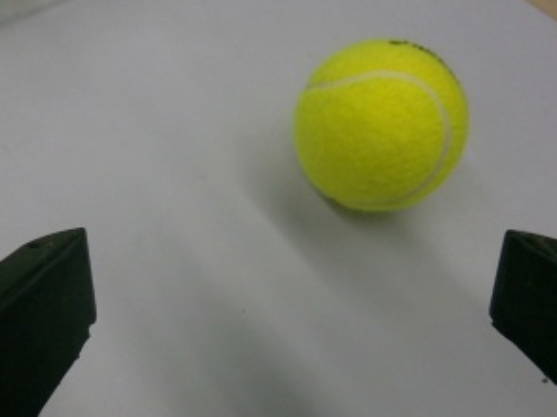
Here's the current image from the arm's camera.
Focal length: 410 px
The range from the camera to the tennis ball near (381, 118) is 13 cm.
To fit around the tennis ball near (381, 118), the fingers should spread 6 cm.
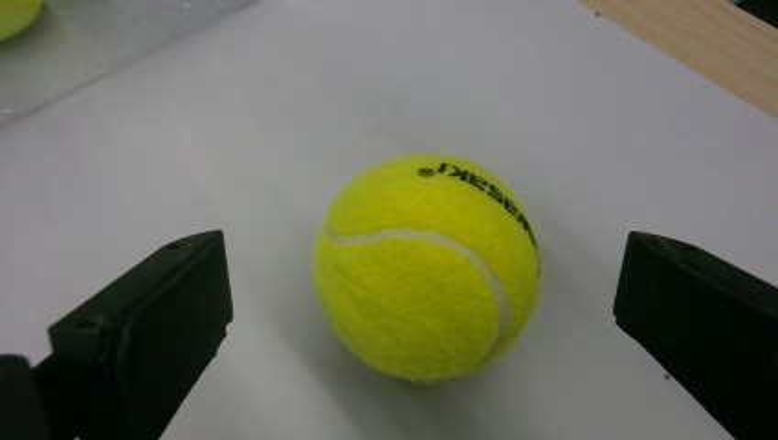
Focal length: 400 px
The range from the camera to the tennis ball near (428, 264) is 9 cm.
